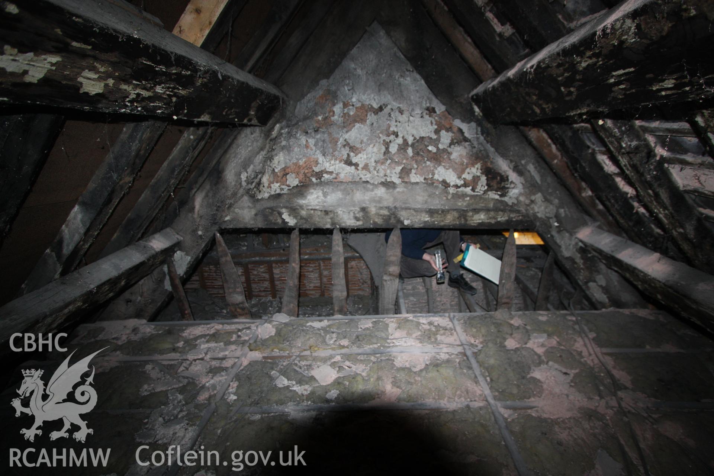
The grey trousers at (425, 266) is how far from the blue sweater at (415, 240)? Report lengths in feet. Reply in plain English.
Answer:
They're about 0.7ft apart.
